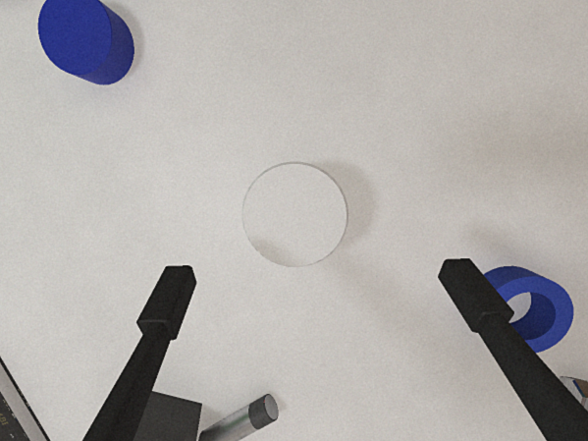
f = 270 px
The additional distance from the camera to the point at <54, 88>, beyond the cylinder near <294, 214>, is 1.7 inches.
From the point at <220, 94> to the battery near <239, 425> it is 9.3 inches.
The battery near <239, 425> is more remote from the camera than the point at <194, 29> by 1.2 inches.
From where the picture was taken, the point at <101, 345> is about 8.5 inches away.
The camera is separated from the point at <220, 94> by 6.9 inches.
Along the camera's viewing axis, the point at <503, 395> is 7.8 inches out.
